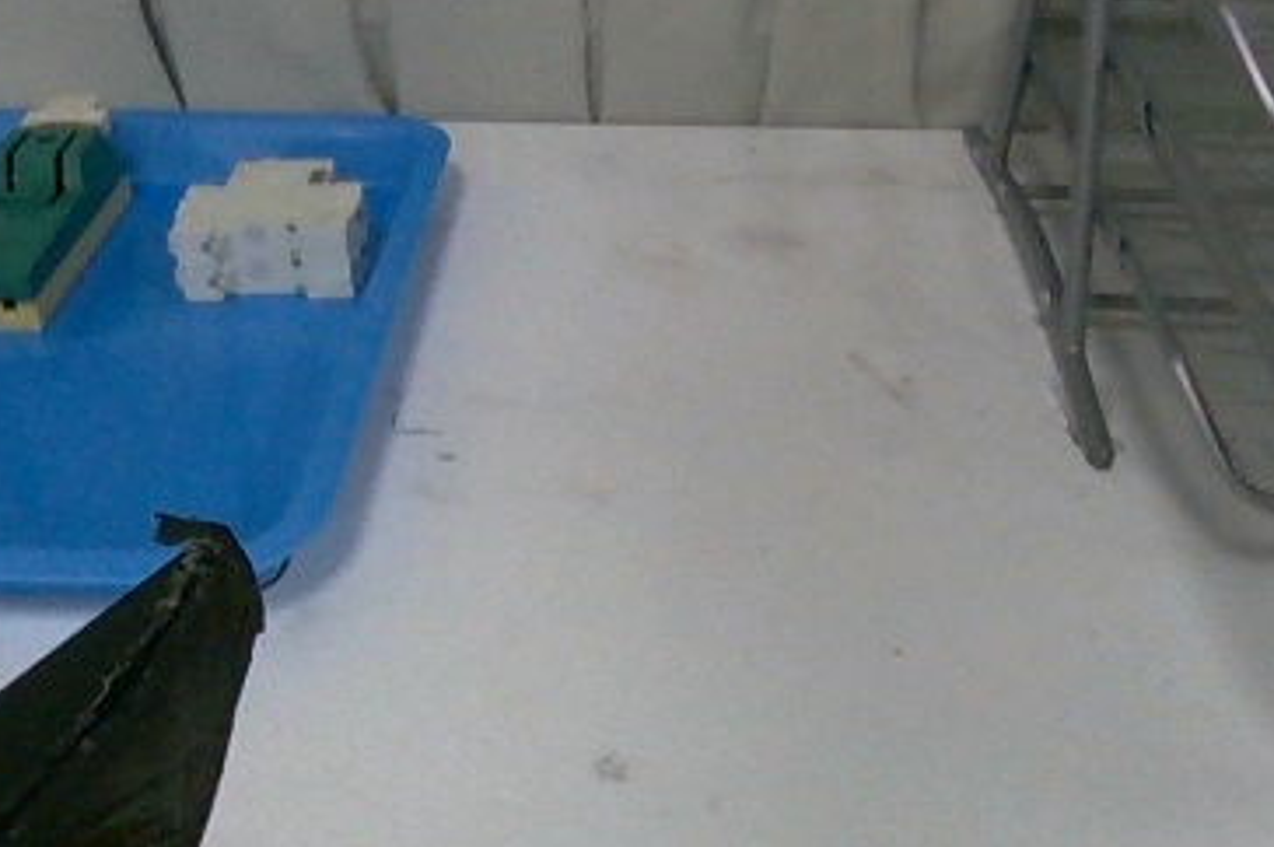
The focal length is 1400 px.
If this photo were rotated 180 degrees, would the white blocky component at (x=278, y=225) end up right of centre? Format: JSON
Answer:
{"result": "yes"}
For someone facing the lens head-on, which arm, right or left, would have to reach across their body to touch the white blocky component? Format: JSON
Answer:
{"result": "left"}
